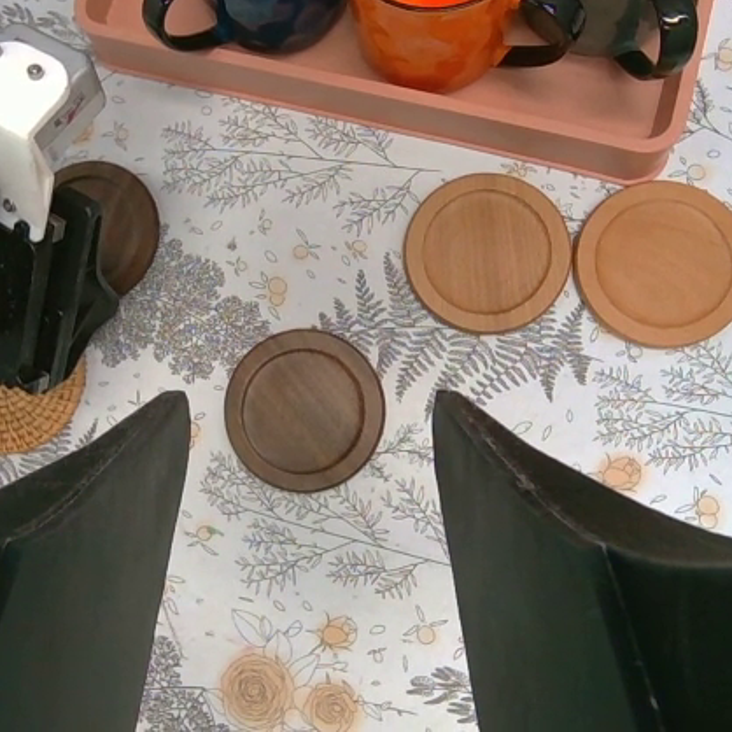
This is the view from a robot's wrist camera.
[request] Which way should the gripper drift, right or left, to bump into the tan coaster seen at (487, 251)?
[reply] Right
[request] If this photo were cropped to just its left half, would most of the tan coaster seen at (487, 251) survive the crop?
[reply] No
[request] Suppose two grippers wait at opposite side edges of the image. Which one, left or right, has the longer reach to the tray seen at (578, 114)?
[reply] Left
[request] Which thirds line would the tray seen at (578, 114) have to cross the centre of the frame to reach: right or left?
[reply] Left
